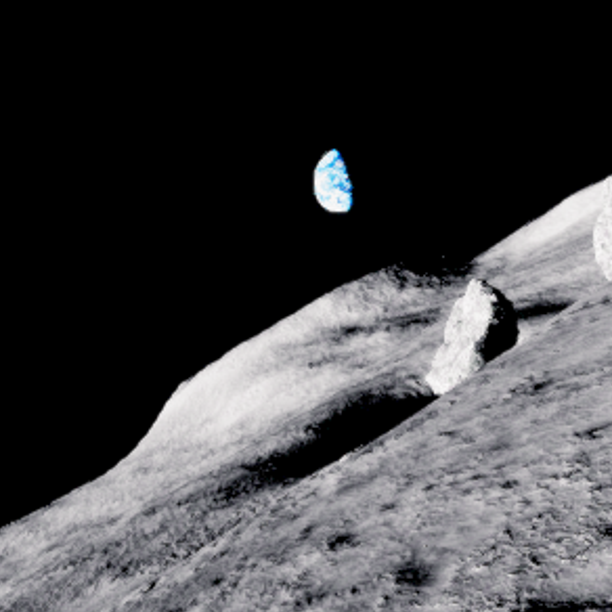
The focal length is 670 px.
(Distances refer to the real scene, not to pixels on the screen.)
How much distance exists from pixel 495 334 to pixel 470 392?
80.7 feet

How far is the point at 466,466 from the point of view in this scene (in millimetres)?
9948

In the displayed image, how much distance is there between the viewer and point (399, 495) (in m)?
10.6

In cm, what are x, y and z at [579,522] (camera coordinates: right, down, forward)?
(239, 190, 551)

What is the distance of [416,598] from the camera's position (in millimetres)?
5793

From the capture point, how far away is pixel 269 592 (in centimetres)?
904

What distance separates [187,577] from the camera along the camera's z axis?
50.6ft

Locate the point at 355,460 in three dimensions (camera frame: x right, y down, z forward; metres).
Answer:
(1.47, 4.67, 19.44)

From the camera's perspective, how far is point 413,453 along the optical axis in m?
14.2

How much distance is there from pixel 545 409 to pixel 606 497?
5206 mm

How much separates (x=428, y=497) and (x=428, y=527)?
57.1 inches

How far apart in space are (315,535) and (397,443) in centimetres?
664

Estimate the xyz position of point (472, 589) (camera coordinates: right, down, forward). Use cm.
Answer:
(142, 242, 531)

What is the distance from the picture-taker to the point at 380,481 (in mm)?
13196

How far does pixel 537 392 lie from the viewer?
42.2 ft

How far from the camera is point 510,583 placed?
5.03m
